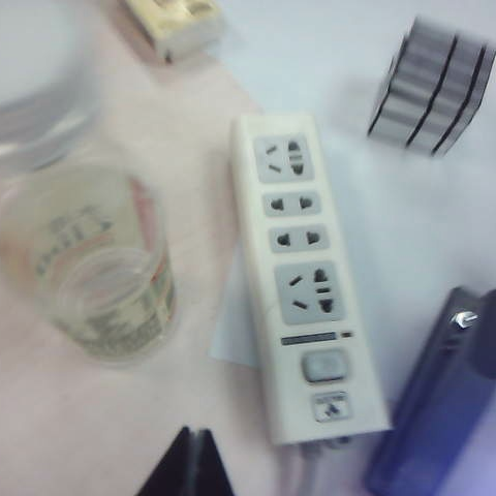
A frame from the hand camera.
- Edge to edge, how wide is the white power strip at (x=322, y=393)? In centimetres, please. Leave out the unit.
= 5.6
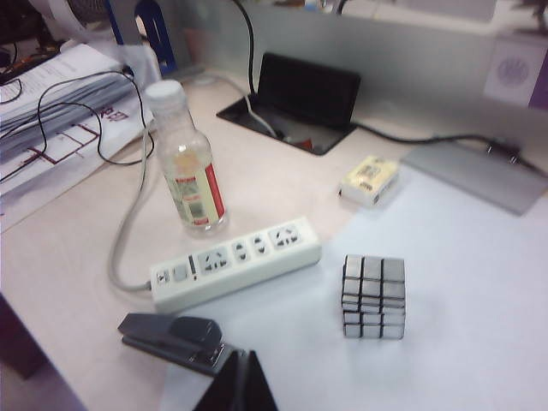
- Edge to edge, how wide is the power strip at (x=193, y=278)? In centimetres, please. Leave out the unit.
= 5.8
